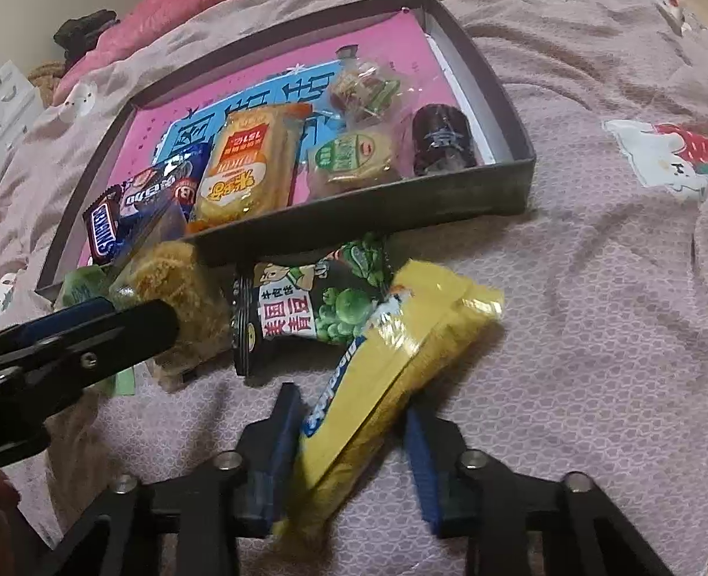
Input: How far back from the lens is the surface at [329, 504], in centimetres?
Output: approx. 9.7 cm
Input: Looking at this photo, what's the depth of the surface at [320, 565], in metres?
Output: approx. 0.094 m
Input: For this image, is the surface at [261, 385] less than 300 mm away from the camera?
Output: yes
